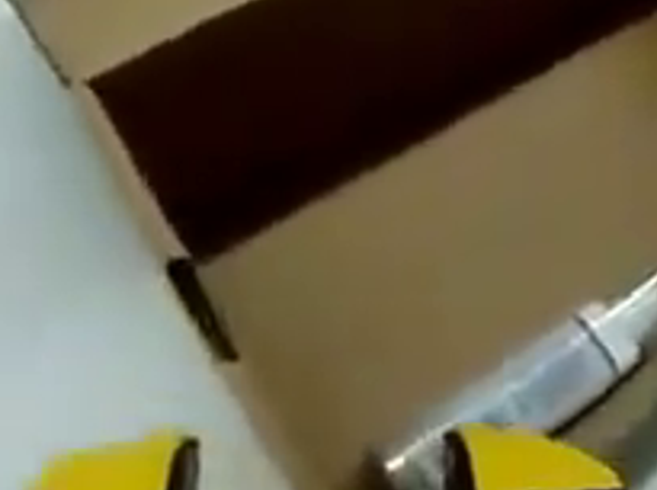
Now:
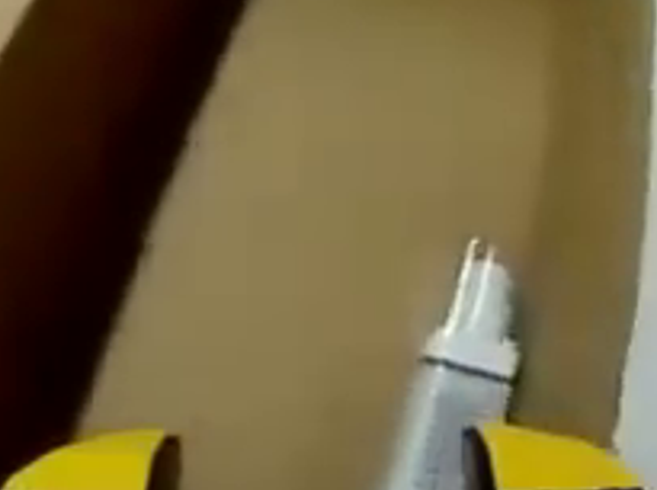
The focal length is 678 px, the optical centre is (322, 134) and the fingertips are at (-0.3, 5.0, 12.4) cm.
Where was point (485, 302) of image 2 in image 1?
[641, 312]
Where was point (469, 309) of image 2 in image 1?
[630, 308]
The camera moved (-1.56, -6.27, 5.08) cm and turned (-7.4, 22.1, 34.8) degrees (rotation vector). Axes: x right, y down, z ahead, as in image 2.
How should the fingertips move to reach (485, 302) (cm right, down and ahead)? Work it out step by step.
Match in image 1: (641, 312)
Lens distortion: large, but it has little effect on this depth
With the camera's turn undone = (641, 312) rotated by (7.4, -22.1, -34.8) degrees = (384, 96)
Shift in y = 96 - 302 = -206 px
Pixels from centre = 96 - 134 = -38 px
Depth = (focal length * move down - pixels from centre * move ahead) / shift = (678 * (-6.27) - (-38) * 5.08) / (-206) = (-4251.06 - (-193.04)) / (-206) = -4058.02 / (-206) = 19.7 cm
Right of the camera ~ 4.9 cm
Down from the camera ~ 5.1 cm
Offset = (right, down, depth) - fingertips = (4.9, 5.1, 19.7) - (-0.3, 5.0, 12.4) = (5.2, 0.1, 7.3) cm
Would the fingertips close on that exact spot? no
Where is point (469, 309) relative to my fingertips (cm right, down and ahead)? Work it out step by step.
Match in image 1: (630, 308)
Lens distortion: large, but it has little effect on this depth
With the camera's turn undone = (630, 308) rotated by (7.4, -22.1, -34.8) degrees = (375, 98)
Shift in y = 98 - 309 = -211 px
Pixels from centre = 98 - 134 = -36 px
Depth = (focal length * move down - pixels from centre * move ahead) / shift = (678 * (-6.27) - (-36) * 5.08) / (-211) = (-4251.06 - (-182.88)) / (-211) = -4068.18 / (-211) = 19.3 cm
Right of the camera ~ 4.4 cm
Down from the camera ~ 5.2 cm
Offset = (right, down, depth) - fingertips = (4.4, 5.2, 19.3) - (-0.3, 5.0, 12.4) = (4.7, 0.2, 6.9) cm
Would the fingertips close on that exact spot? no
